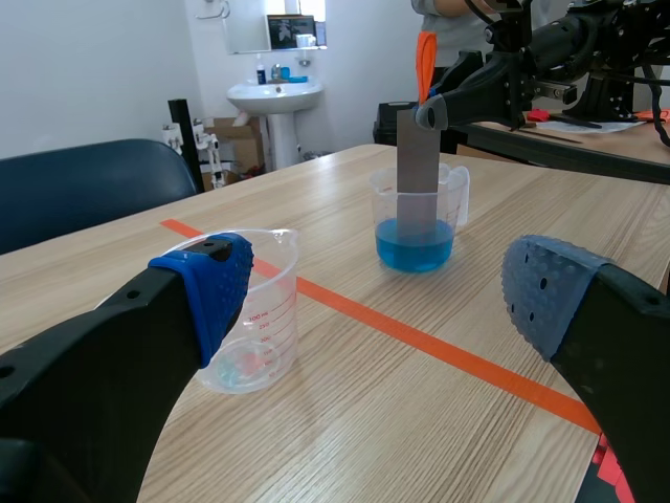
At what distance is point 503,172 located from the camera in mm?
710

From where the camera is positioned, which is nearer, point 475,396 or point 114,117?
point 475,396

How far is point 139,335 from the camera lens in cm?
8.0

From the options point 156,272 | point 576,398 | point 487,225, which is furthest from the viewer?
point 487,225

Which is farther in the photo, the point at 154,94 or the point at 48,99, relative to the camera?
the point at 154,94

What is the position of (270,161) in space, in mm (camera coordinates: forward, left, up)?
(2676, 441, 630)

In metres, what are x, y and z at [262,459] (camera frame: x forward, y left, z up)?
(0.229, 0.043, -0.112)

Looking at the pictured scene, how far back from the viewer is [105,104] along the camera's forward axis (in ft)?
6.52

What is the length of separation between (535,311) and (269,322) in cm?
17.4

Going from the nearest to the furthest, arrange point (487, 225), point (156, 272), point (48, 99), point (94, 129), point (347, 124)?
point (156, 272)
point (487, 225)
point (48, 99)
point (94, 129)
point (347, 124)

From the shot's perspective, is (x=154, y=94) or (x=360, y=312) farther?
(x=154, y=94)

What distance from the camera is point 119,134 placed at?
2079 millimetres

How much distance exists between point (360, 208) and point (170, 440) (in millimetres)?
403

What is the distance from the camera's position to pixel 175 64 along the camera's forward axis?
2.26 metres

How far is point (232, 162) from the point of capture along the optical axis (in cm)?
255.2

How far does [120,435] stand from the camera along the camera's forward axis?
2.97 inches

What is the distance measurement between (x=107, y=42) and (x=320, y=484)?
7.694 ft

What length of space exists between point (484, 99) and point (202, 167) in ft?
6.38

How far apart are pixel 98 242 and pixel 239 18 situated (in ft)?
7.86

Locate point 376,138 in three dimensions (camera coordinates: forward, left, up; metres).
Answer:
(2.598, -0.238, 0.758)

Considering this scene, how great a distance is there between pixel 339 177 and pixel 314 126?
7.159ft

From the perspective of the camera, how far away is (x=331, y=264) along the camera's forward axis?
43.3 cm

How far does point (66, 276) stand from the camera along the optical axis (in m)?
0.43
